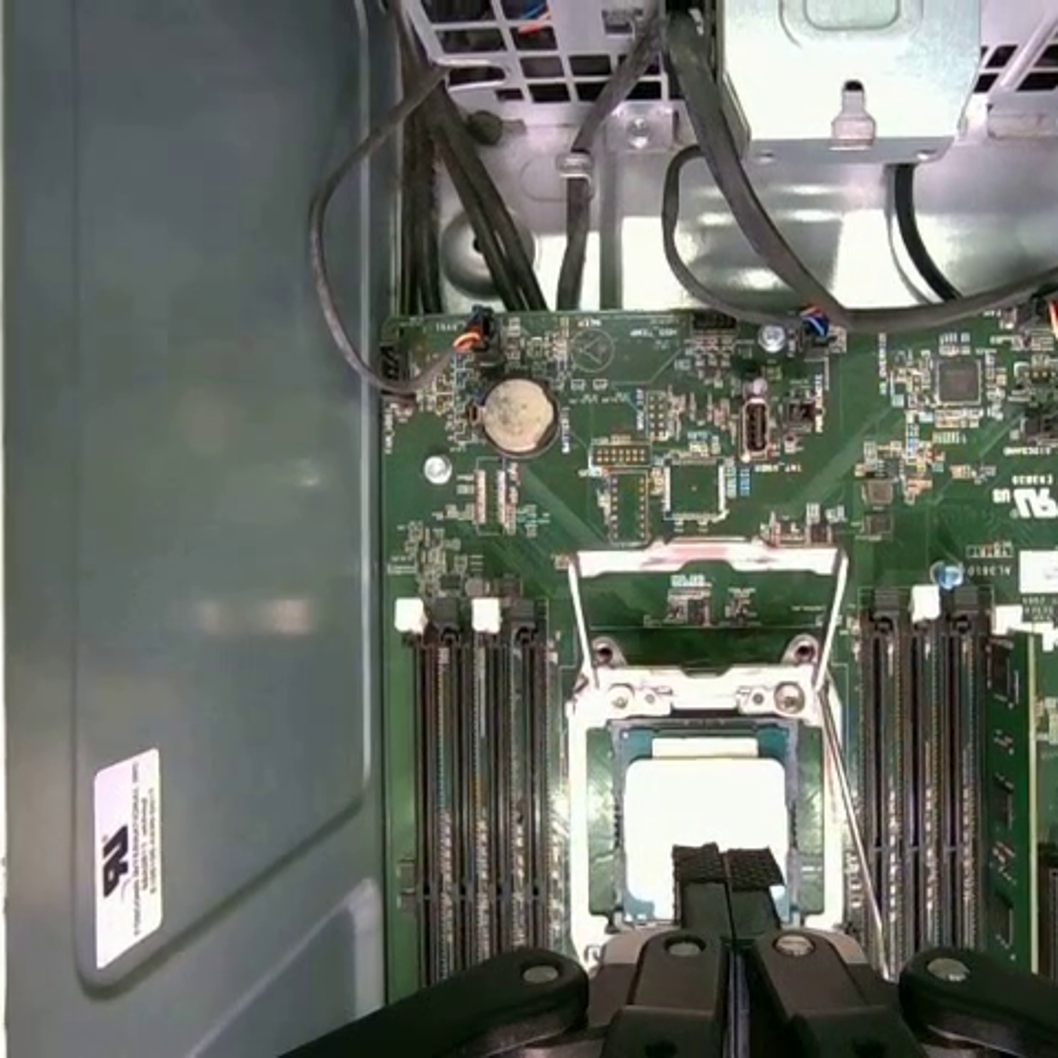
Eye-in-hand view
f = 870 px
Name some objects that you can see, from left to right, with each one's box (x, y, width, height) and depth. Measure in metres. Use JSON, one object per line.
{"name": "black cable", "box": [309, 71, 136, 324], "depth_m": 0.234}
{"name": "black cable", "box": [555, 13, 108, 298], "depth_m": 0.222}
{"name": "metal CPU socket bracket", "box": [566, 538, 285, 425], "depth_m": 0.235}
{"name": "black cable", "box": [661, 145, 137, 181], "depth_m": 0.207}
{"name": "black cable", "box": [893, 165, 68, 137], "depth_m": 0.249}

